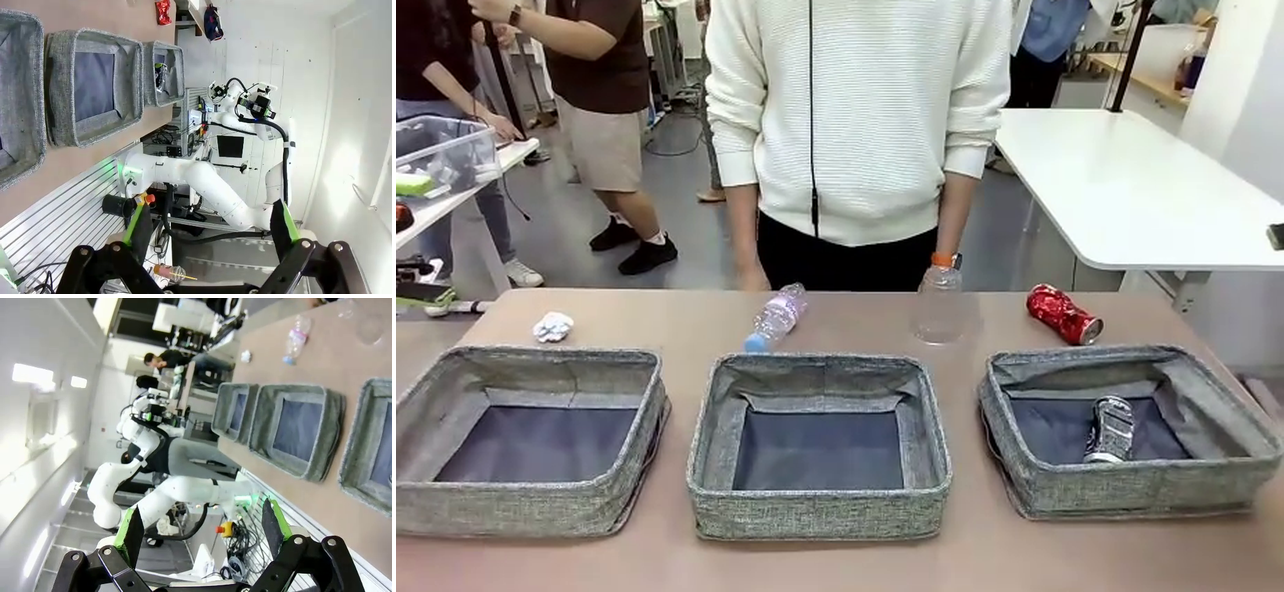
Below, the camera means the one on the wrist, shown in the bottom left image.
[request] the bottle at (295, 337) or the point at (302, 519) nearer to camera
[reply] bottle at (295, 337)
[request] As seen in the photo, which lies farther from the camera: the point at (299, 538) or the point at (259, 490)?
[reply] point at (259, 490)
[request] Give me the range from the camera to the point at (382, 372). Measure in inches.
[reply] 13.0
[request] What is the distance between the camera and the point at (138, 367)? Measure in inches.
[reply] 241.8
